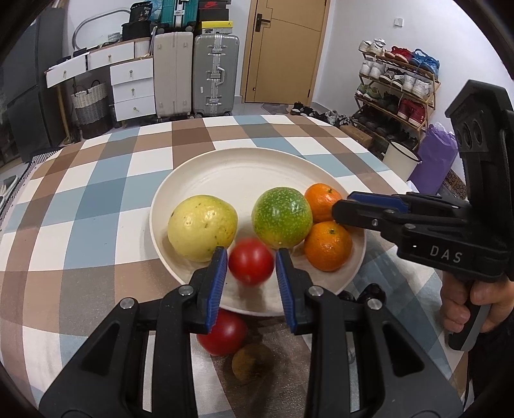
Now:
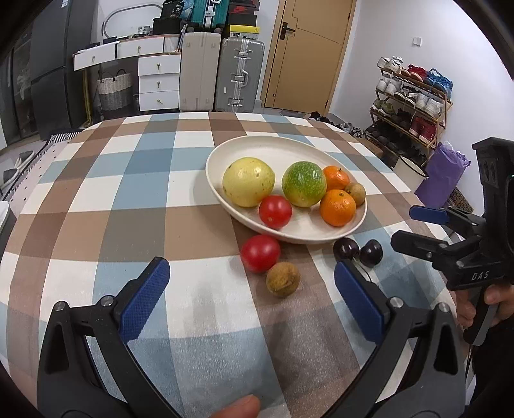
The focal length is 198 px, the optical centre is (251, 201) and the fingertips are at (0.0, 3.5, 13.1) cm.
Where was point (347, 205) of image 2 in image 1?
[340, 245]
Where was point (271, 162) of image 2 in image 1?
[235, 186]
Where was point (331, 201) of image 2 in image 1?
[318, 242]
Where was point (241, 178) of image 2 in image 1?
[186, 232]
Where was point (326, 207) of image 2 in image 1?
[313, 249]
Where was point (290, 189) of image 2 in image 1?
[262, 230]
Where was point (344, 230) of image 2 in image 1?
[338, 277]
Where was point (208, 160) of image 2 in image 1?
[155, 198]
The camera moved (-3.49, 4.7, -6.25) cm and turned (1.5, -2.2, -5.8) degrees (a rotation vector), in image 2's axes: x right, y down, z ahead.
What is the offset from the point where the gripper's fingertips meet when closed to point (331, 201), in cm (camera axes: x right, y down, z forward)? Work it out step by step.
Match in image 1: (318, 242)
Lens distortion: small
Corrected for the turn = (318, 242) rotated by (-1.5, 2.2, 5.8) degrees = (322, 255)
Shift in y = 255 - 201 = 54 px
Pixels from centre = 255 - 201 = 54 px
Depth = (focal length * move down - pixels from centre * move ahead) / shift = (198 * 4.7 - 54 * (-6.25)) / 54 = (930.6 - (-337.5)) / 54 = 1268.1 / 54 = 23.5 cm
Right of the camera: about 10.0 cm
Down from the camera: about -0.1 cm
Offset = (right, down, depth) - fingertips = (10.0, -0.1, 23.5) - (0.0, 3.5, 13.1) = (10.0, -3.6, 10.4) cm
Is that point where the fingertips would close? no
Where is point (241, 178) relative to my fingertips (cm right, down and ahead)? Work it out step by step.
Match in image 1: (186, 232)
Lens distortion: small
Corrected for the turn = (186, 232) rotated by (-1.5, 2.2, 5.8) degrees = (191, 231)
Shift in y = 231 - 178 = 53 px
Pixels from centre = 231 - 201 = 30 px
Depth = (focal length * move down - pixels from centre * move ahead) / shift = (198 * 4.7 - 30 * (-6.25)) / 53 = (930.6 - (-187.5)) / 53 = 1118.1 / 53 = 21.1 cm
Right of the camera = (x - centre x) * depth / focal length = (241 - 251) * 21.1 / 198 = -1.1 cm
Down from the camera = (y - centre y) * depth / focal length = (178 - 201) * 21.1 / 198 = -2.5 cm
Offset = (right, down, depth) - fingertips = (-1.1, -2.5, 21.1) - (0.0, 3.5, 13.1) = (-1.1, -6.0, 8.0) cm
Is that point where the fingertips would close? no
